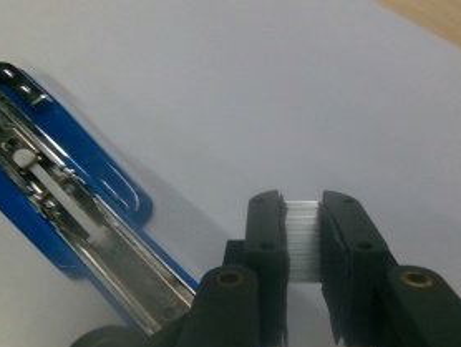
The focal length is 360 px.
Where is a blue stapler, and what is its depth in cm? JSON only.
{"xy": [5, 131], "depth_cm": 15.7}
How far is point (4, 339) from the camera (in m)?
0.152
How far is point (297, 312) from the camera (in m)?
0.150
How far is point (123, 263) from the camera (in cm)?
12.7
